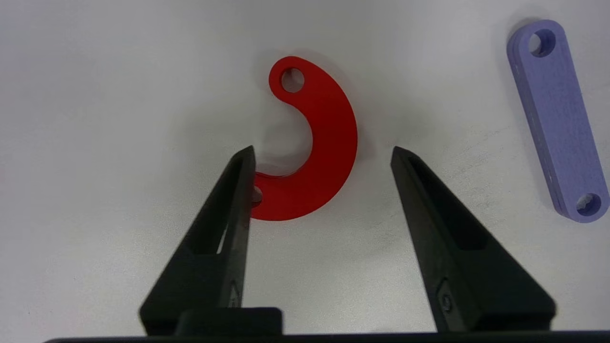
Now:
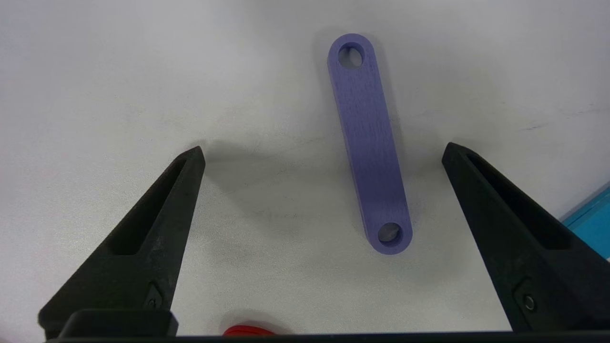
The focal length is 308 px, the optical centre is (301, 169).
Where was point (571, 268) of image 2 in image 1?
on the gripper
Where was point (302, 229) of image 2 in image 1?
[494, 214]
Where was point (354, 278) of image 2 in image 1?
[546, 248]
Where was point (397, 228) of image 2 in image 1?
[592, 198]
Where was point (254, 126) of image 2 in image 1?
[441, 129]
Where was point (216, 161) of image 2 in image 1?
hidden
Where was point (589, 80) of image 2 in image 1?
out of view
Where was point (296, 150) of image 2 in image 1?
[483, 143]
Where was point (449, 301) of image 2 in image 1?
out of view
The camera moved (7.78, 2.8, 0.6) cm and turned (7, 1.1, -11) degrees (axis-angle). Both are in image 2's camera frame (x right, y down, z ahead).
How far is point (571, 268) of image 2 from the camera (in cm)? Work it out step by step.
In image 1: it moves with the camera, so can't triangulate
Depth ≈ 6.7 cm
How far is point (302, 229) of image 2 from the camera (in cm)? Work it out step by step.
In image 1: (494, 214)
Lens distortion: small
With the camera's turn undone = (494, 214) rotated by (-7, -1.1, 11) degrees = (476, 289)
Parallax in x = 476 - 302 = 174 px
Pixels from centre = 476 - 301 = 175 px
Depth = (focal length × move right - pixels from centre × move ahead) / parallax = (308 × 7.78 - 175 × 0.6) / 174 = (2396.24 - 105) / 174 = 2291.24 / 174 = 13.2 cm
